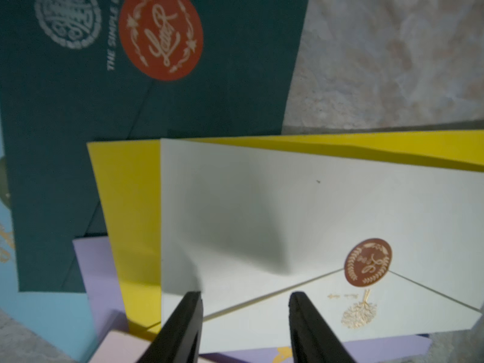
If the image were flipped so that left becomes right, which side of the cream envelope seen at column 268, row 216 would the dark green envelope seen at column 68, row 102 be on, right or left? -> right
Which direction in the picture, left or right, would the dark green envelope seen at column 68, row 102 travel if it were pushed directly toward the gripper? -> right
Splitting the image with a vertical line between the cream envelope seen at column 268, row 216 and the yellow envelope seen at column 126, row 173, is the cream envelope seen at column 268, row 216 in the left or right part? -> right
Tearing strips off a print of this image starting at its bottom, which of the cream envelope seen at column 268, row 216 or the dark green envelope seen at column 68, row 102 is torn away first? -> the cream envelope
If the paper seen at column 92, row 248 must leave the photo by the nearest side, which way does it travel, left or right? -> left
